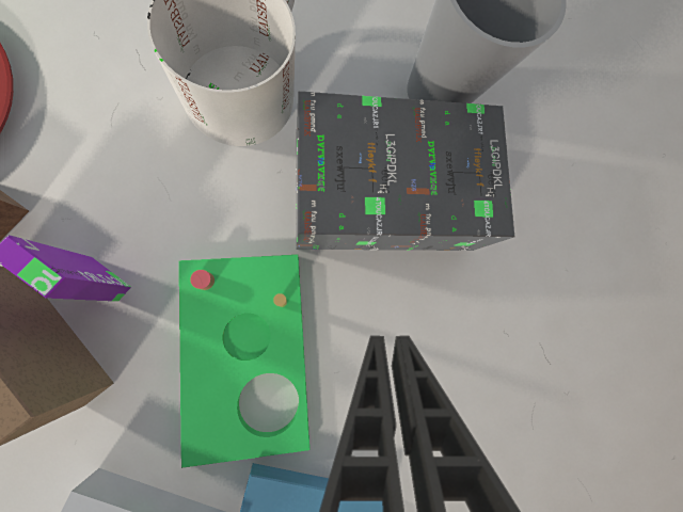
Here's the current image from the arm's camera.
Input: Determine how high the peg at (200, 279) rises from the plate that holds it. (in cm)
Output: about 1.2 cm
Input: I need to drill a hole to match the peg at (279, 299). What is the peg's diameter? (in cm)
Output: about 0.6 cm
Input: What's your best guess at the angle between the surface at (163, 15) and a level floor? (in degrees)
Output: about 90 deg
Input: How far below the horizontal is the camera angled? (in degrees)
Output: about 78 deg
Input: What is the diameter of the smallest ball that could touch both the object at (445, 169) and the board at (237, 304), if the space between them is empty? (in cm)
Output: about 0.5 cm
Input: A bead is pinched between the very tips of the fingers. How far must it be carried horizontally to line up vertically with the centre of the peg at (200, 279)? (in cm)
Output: about 9.7 cm
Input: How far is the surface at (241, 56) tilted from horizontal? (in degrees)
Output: about 0 deg
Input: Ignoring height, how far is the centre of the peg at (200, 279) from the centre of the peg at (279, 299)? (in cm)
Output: about 5.1 cm
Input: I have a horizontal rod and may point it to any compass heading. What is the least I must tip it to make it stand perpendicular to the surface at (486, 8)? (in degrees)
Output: about 7 deg
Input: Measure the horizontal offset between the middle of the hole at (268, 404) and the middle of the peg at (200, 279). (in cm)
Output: about 8.9 cm
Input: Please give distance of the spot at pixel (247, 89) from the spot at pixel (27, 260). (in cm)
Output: about 13.4 cm
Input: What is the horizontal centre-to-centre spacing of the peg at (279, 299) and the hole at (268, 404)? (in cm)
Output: about 6.4 cm
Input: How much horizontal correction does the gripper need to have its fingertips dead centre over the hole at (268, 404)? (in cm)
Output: about 6.6 cm
